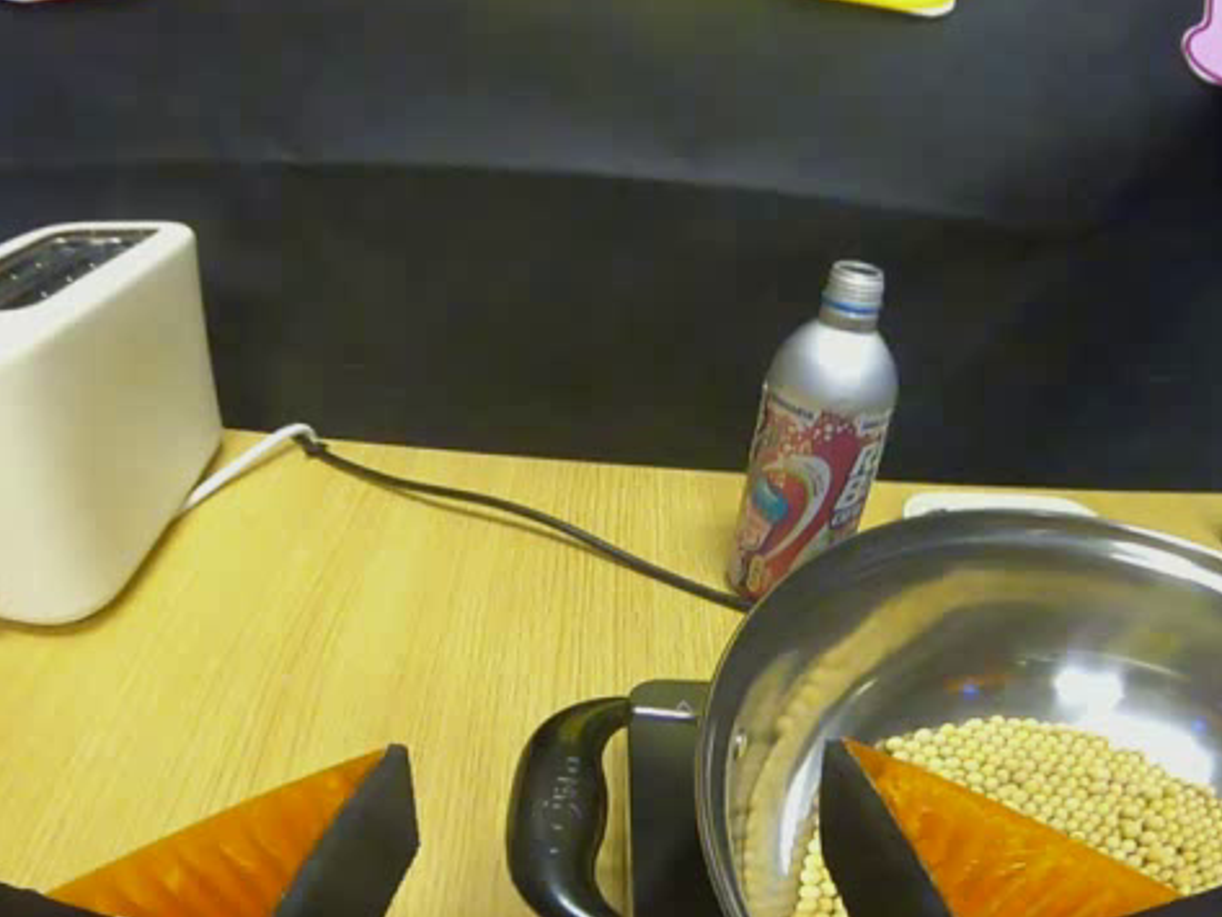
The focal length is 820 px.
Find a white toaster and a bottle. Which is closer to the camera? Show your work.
White toaster: at (27, 375), depth: about 25.8 cm
Bottle: at (830, 375), depth: about 34.2 cm
Comparison: 25.8 < 34.2
Answer: white toaster
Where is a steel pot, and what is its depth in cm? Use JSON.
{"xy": [970, 616], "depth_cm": 26.1}
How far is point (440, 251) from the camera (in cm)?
56.6
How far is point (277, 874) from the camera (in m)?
0.091
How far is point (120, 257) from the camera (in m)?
0.346
